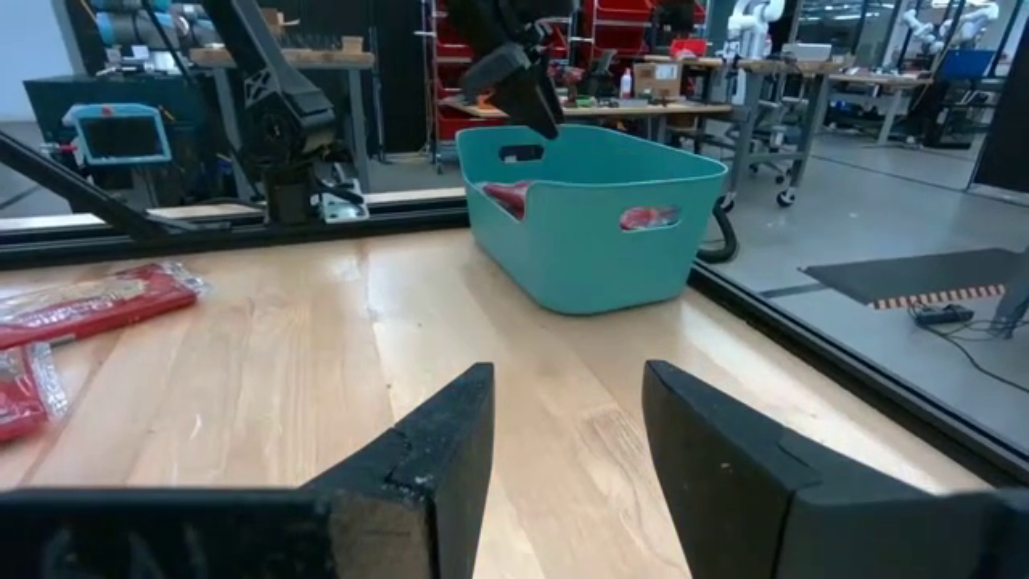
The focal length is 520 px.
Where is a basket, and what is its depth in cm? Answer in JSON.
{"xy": [595, 225], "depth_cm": 39.7}
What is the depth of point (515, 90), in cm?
47.8
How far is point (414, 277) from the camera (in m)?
0.51
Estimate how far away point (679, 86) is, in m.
3.44
